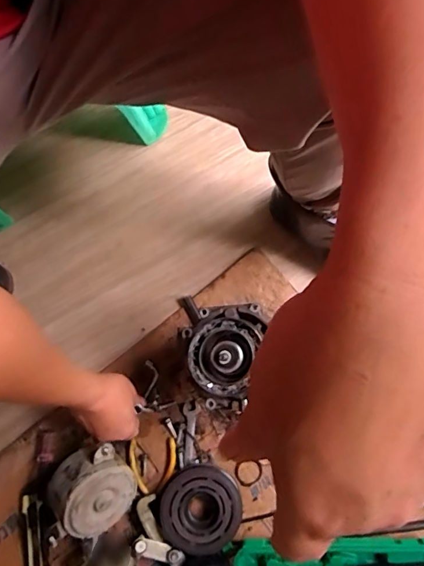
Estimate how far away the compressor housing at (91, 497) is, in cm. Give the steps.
Endpoints: (56, 520), (127, 464)
Actual span ~ 11.9 cm
Apparent span = sqrt((127 - 56)**2 + (520 - 464)**2) = 90 px
Focal length ~ 440 px
Distance = focal length * actual span / apparent span = 440 * 11.9 / 90 = 58.2 cm
